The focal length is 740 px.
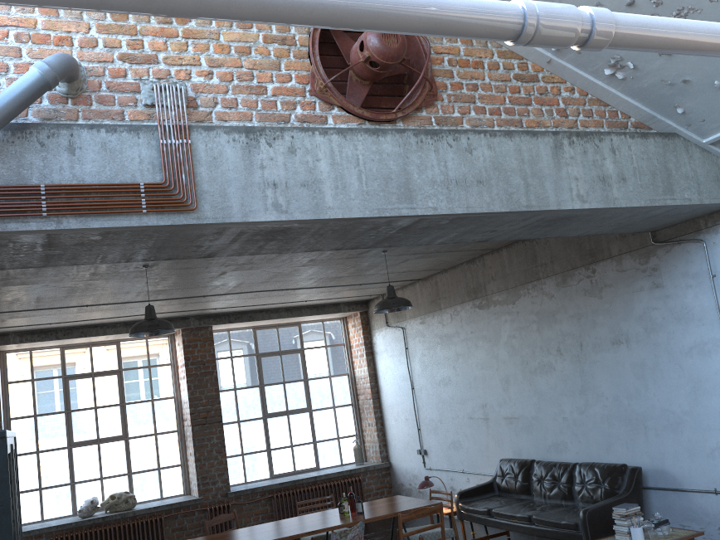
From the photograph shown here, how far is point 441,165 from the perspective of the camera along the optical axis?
553 cm

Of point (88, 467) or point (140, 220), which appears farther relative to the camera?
point (88, 467)

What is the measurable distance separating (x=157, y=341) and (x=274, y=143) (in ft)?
30.0

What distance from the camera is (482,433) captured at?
10.9 metres

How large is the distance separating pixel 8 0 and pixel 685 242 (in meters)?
7.23

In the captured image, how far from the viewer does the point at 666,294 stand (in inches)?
303

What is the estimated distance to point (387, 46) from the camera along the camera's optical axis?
17.2 feet

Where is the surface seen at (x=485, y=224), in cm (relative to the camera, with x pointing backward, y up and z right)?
(-607, 37, 103)

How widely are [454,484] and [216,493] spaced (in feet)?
13.3

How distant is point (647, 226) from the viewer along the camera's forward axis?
24.2 feet

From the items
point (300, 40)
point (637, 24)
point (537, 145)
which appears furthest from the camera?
point (537, 145)

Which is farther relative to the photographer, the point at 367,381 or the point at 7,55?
the point at 367,381

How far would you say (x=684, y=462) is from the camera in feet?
25.0

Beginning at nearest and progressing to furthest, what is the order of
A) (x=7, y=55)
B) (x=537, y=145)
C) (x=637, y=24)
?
1. (x=637, y=24)
2. (x=7, y=55)
3. (x=537, y=145)

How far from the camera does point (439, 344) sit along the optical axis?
11910 mm

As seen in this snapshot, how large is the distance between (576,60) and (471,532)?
23.5ft

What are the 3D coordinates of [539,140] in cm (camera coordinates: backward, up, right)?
(-597, 104, 145)

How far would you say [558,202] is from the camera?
5.91m

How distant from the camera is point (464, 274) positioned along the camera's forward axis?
11.1 meters

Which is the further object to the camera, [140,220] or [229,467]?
[229,467]

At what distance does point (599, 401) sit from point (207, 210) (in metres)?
5.81

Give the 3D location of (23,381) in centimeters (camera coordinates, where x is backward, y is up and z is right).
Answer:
(-1229, -187, -567)

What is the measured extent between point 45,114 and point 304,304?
29.7 ft
